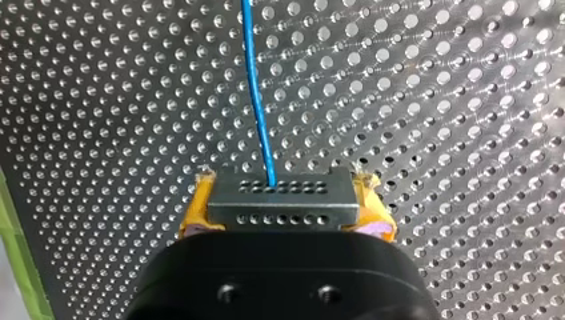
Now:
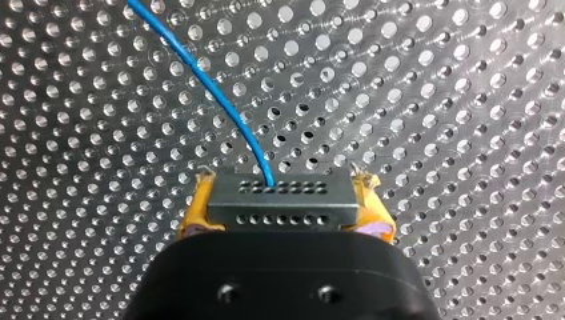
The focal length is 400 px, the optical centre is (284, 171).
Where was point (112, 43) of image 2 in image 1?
[282, 114]
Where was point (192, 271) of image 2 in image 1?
on the gripper
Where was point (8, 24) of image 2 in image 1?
[196, 91]
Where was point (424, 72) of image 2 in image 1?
out of view
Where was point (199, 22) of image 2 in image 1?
[363, 105]
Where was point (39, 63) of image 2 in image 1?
[215, 123]
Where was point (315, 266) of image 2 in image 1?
on the gripper
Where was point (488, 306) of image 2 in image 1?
out of view
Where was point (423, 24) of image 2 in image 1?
out of view
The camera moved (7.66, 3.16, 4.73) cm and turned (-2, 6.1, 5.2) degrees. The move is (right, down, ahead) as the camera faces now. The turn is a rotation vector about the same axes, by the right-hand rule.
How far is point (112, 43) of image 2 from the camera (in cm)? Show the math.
Same point in image 1: (282, 114)
Lens distortion: small
Without the rotation = (282, 114) rotated by (2, -6.1, -5.2) degrees = (233, 102)
Shift in x = 233 - 112 = 121 px
Pixels from centre = 233 - 284 = -51 px
Depth = (focal length * move right - pixels from centre * move ahead) / shift = (400 * 7.66 - (-51) * 4.73) / 121 = (3064 - (-241.23)) / 121 = 3305.23 / 121 = 27.3 cm
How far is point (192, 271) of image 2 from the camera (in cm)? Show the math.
Same point in image 1: it moves with the camera, so can't triangulate
Depth ~ 7.7 cm
